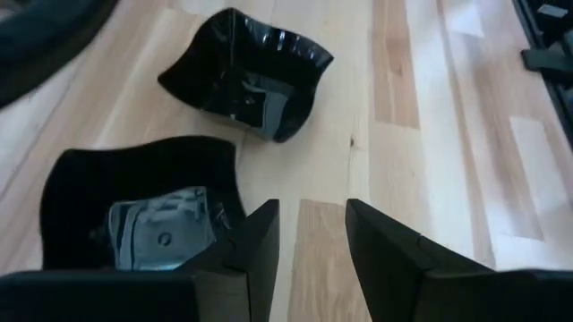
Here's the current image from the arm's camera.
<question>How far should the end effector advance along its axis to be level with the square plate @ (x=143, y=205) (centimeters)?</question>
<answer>around 4.7 centimeters</answer>
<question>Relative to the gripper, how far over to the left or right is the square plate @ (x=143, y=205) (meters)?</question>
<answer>0.091 meters to the left</answer>
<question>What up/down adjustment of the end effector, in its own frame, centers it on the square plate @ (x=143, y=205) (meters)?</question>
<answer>0.021 meters down</answer>
